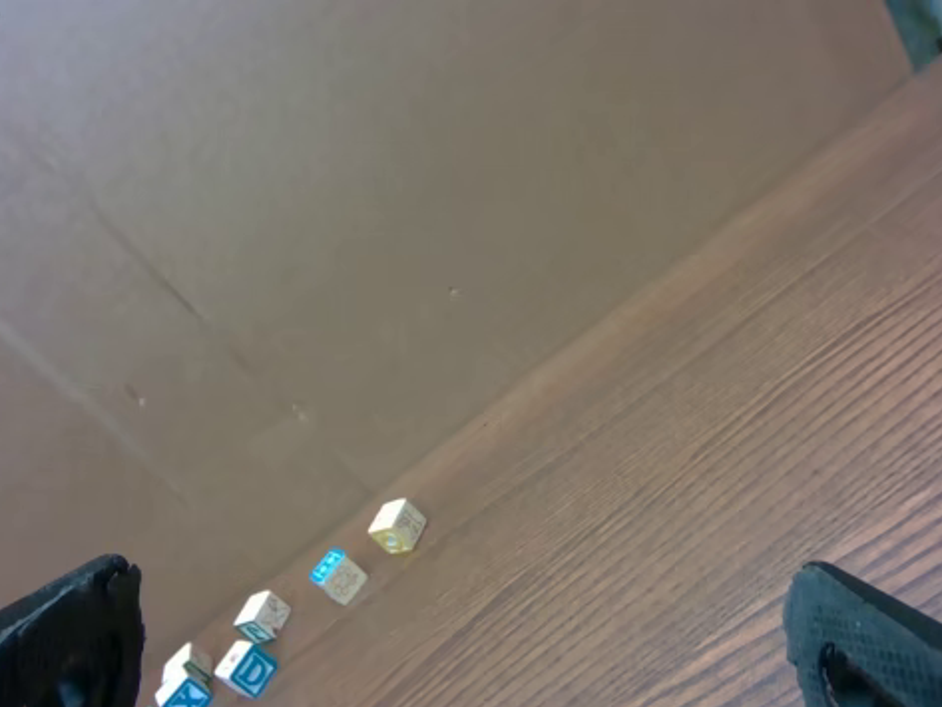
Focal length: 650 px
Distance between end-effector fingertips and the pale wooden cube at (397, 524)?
43.9 centimetres
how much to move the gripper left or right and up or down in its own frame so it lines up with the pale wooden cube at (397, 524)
6.7 centimetres left, then 26.7 centimetres down
